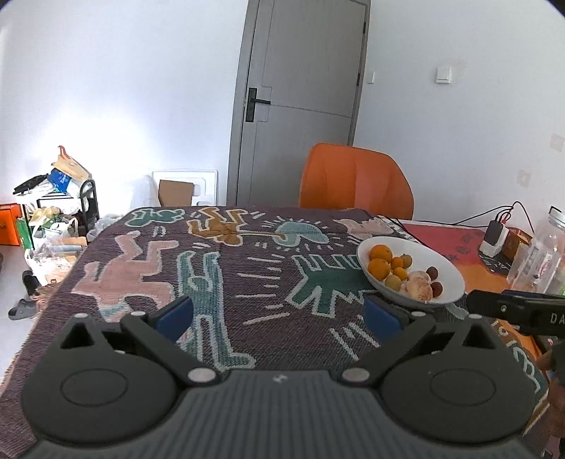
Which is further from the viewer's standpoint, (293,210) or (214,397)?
(293,210)

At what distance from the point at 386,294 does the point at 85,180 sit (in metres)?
1.866

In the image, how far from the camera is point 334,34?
1.445 metres

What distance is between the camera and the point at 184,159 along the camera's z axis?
1.659 m

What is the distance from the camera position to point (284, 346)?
28.2cm

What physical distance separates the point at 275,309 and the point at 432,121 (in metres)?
1.242

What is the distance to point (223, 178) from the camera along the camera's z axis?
1.783m

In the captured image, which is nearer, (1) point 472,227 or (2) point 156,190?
(1) point 472,227

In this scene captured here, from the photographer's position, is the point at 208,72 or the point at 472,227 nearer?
the point at 472,227

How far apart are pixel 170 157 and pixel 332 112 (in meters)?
1.181

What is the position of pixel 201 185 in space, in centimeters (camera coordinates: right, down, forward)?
(-53.8, -35.0, 174.5)

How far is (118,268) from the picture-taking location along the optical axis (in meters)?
0.356

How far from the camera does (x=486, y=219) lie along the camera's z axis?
80.7 cm

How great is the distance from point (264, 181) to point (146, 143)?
0.883 m

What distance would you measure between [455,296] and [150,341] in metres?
0.422

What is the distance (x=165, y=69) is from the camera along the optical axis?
1.347 m

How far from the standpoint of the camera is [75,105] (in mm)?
1259

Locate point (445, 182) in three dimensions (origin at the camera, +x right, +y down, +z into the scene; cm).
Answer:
(76.9, -25.0, 103.0)

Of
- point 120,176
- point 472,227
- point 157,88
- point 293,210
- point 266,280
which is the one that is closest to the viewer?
point 266,280

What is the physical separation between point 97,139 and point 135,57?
2.052 feet

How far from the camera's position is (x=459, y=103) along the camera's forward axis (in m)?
0.863

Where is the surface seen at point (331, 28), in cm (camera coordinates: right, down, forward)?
(37.2, -148.3, 141.6)

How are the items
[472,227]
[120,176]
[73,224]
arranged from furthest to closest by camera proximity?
[120,176], [73,224], [472,227]
